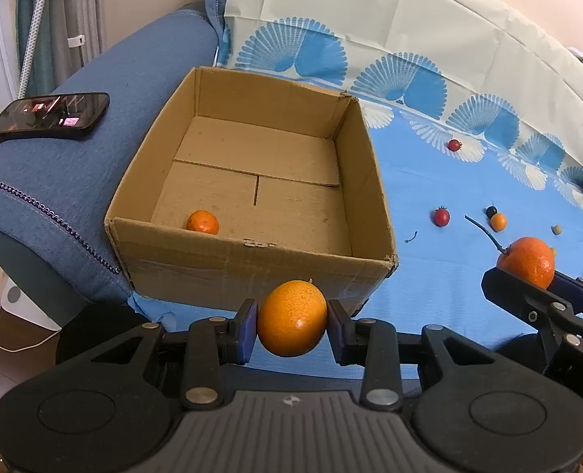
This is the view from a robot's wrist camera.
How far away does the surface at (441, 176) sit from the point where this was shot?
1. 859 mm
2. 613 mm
2. 613 mm
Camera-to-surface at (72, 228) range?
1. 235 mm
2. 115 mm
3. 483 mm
1. 235 mm
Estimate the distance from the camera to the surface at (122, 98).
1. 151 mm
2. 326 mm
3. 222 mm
2. 326 mm
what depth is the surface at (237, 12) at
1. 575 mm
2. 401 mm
1. 575 mm
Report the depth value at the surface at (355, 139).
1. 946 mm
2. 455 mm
2. 455 mm
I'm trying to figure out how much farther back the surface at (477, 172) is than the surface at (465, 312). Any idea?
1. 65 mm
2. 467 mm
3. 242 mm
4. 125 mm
3. 242 mm
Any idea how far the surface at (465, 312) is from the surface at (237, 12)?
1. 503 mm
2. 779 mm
2. 779 mm
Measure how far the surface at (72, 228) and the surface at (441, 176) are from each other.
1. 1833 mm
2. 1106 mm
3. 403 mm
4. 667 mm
4. 667 mm
